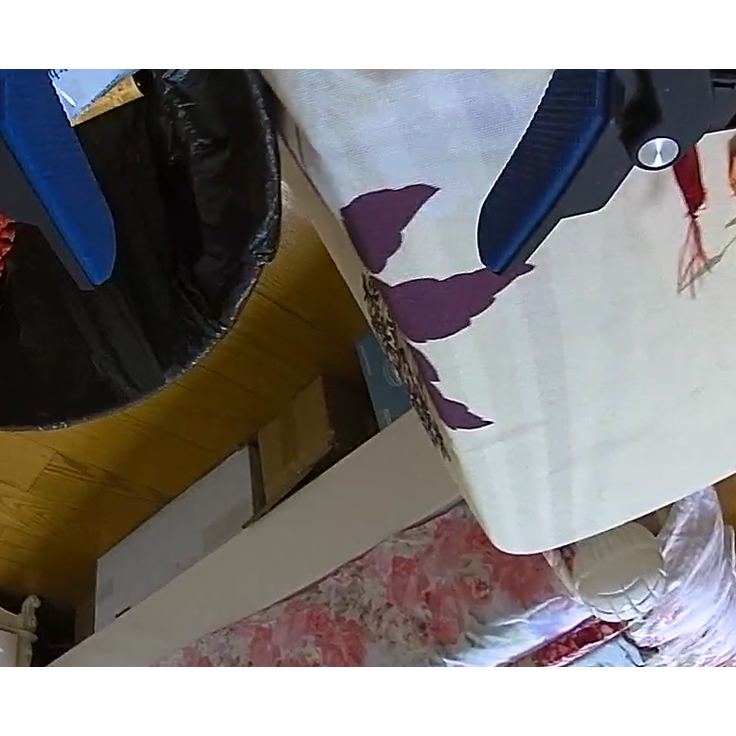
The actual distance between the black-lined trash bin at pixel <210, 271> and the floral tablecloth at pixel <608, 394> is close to 18.9 centimetres.
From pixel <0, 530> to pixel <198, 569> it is 66.5 centimetres.
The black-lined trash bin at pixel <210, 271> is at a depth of 26.2 centimetres.
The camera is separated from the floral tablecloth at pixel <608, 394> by 24.3 centimetres.
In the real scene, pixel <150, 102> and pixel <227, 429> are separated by 92.1 centimetres, point to point.
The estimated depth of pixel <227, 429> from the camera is 114.3 centimetres.
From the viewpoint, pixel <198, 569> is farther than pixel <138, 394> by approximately 73.4 centimetres.
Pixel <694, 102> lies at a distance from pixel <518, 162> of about 4.0 centimetres.
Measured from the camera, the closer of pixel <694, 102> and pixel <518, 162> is pixel <694, 102>.
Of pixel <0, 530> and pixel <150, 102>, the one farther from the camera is pixel <0, 530>.
